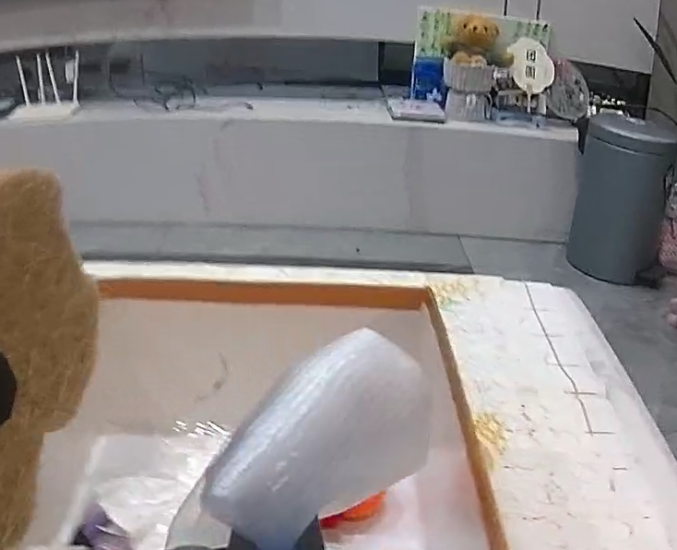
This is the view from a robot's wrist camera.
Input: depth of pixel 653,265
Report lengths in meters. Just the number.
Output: 1.685
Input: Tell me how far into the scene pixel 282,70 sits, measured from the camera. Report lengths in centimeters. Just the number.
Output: 194.2
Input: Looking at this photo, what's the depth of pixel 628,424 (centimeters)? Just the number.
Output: 47.6
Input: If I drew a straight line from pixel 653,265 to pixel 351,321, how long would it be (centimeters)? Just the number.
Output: 152.2
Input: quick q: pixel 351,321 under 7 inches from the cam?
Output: no
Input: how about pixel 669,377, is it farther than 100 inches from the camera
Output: no
